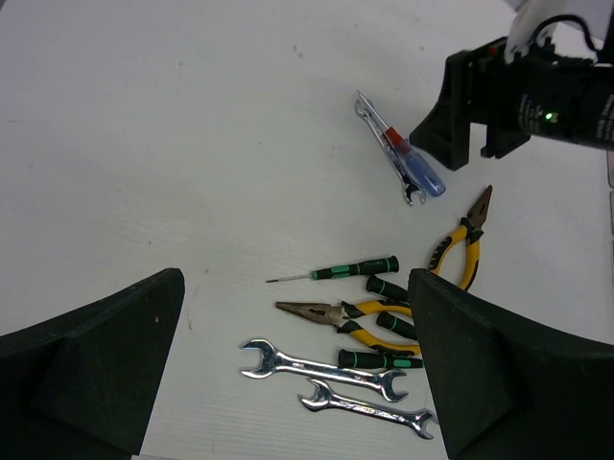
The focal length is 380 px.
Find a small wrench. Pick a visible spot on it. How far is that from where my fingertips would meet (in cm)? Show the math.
Where the fingertips would meet: at (294, 276), depth ~ 14.9 cm
Small wrench: at (363, 112), depth ~ 46.0 cm
Ahead = object depth - fingertip depth = 46.0 - 14.9 = 31.1 cm
Right of the fingertips ~ 7.2 cm
Down from the fingertips ~ -16.7 cm
Distance = sqrt(ahead**2 + right**2 + down**2) = sqrt(31.1**2 + 7.2**2 + (-16.7)**2) = 36.0 cm
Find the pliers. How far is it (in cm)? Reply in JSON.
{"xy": [322, 313], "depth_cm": 38.4}
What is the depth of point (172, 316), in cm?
13.8
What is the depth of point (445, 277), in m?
0.443
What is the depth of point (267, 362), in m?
0.365
